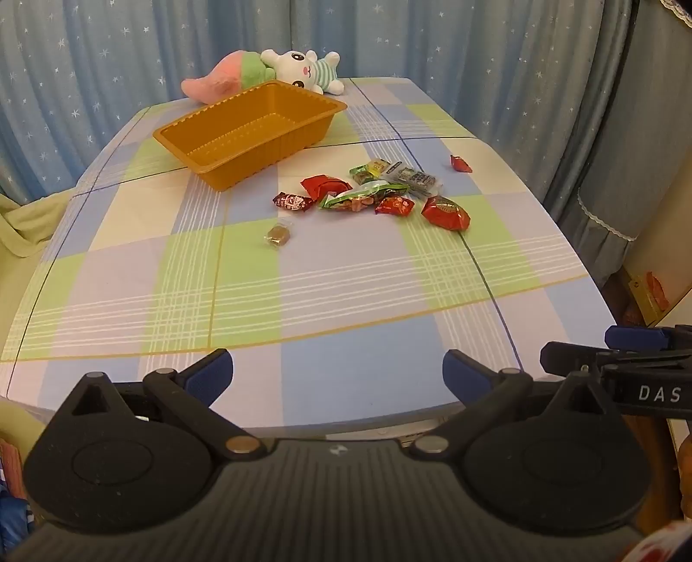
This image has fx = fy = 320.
The blue star curtain at x=475, y=52 is farther from the camera than the orange tray at x=225, y=173 by 0.387 m.
Looking through the camera, the small brown candy at x=278, y=235 is about 0.366 m away.
Of the two, point x=594, y=242 and the plush bunny at x=302, y=69, the one nearest the camera is the plush bunny at x=302, y=69.
The distance separating the orange tray at x=225, y=173 and the plush bunny at x=302, y=69 is roughly 0.384 m.
Seen from the camera, of point x=100, y=200 and point x=164, y=276 the further one is point x=100, y=200.
Looking through the camera, point x=549, y=70 is about 0.865 m away.
